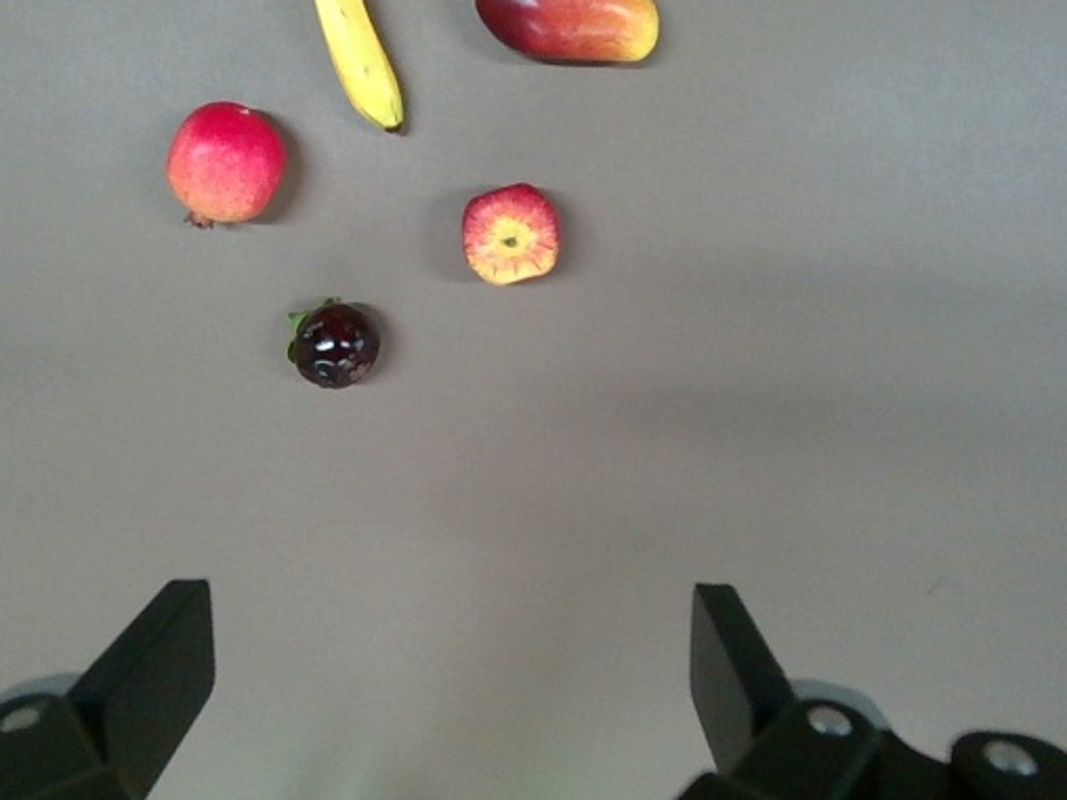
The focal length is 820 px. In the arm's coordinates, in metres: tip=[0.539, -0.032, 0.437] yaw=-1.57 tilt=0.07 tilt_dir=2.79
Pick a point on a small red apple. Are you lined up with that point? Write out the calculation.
Small red apple: pixel (513, 232)
Where the gripper would land: (502, 310)
Gap right in the image ≈ 0.010 m
Gap up in the image ≈ 0.061 m
Image right, in the arm's axes = (cos(yaw), sin(yaw)) = (cos(-1.57), sin(-1.57)) = (0.001, -1.000)
Image up, in the arm's axes = (-sin(yaw), cos(yaw)) = (1.000, 0.001)
Move = gap right × image right + gap up × image up = 0.010 × (0.001, -1.000) + 0.061 × (1.000, 0.001) = (0.061, -0.010) m
Target = tip + move = (0.539, -0.032) + (0.061, -0.010) = (0.600, -0.042) m
Distance to move = √(0.061² + (-0.010)²) = 0.062 m
Lined up (within 0.02 m)? 0.062 ≥ 0.02, so no
